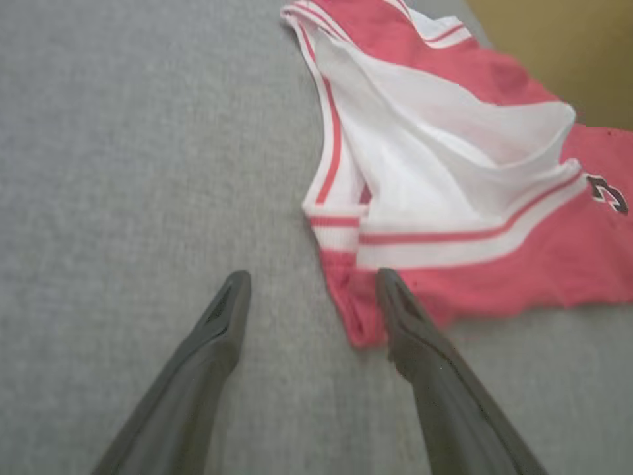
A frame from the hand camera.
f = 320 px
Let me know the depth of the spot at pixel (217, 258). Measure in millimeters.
100 mm

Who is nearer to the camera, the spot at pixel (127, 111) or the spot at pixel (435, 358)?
The spot at pixel (435, 358)

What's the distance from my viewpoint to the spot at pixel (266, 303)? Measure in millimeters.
100 mm

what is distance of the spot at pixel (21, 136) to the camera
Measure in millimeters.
92 mm

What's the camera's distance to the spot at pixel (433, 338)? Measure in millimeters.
76 mm

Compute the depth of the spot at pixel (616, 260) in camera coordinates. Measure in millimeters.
172 mm

